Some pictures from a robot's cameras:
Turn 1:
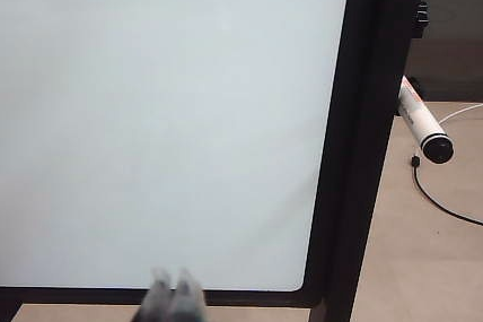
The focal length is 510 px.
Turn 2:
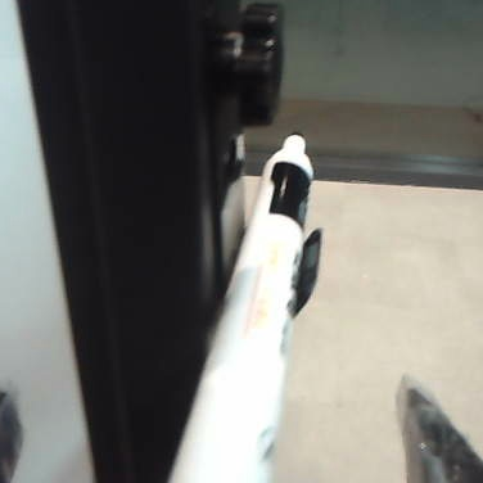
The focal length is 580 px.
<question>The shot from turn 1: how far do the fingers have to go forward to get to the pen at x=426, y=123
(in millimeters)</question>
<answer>I'd say 175 millimeters.</answer>
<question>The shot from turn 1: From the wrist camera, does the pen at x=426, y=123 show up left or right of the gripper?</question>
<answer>right</answer>
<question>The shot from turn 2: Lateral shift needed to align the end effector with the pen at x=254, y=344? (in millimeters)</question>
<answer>7 millimeters right to line up with the pen at x=254, y=344.</answer>
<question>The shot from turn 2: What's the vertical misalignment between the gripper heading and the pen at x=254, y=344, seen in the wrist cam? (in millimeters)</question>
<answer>Move 4 millimeters up.</answer>
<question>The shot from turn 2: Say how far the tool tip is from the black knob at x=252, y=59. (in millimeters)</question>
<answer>About 56 millimeters straight-line.</answer>
